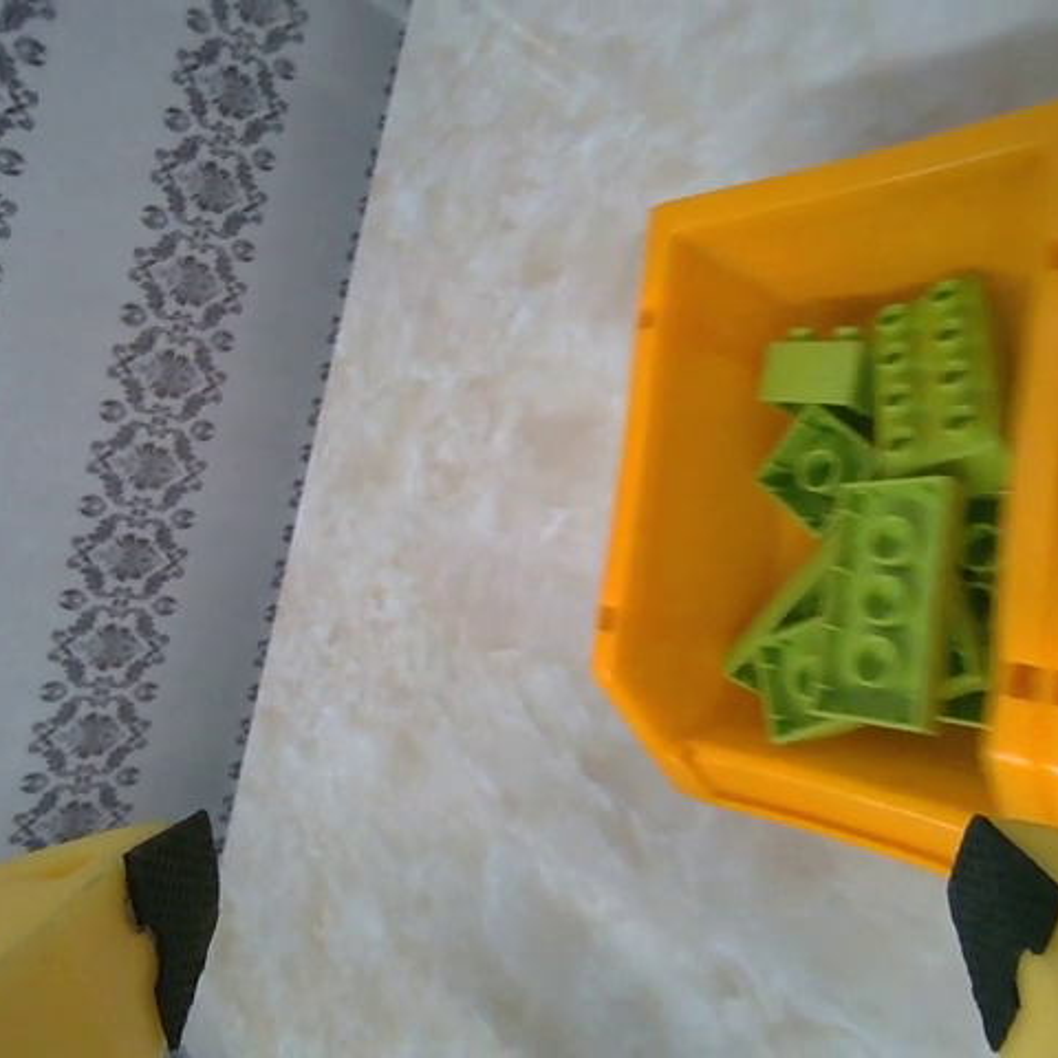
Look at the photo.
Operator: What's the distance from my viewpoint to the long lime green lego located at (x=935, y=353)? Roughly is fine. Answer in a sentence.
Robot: Its depth is about 24cm.
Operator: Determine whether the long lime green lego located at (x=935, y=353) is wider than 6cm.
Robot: No.
